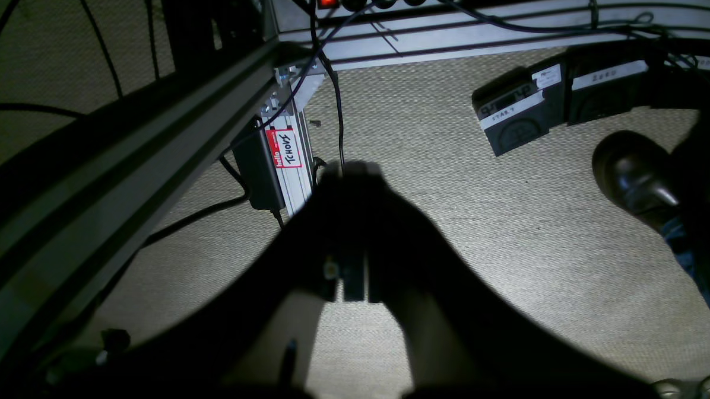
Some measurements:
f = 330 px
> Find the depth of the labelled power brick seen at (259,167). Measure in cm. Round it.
57
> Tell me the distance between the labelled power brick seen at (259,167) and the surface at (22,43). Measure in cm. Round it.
49
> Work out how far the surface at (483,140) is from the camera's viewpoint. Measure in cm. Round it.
59
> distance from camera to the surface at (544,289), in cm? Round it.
79
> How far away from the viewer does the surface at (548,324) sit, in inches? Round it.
34
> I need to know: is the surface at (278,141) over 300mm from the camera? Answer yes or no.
yes
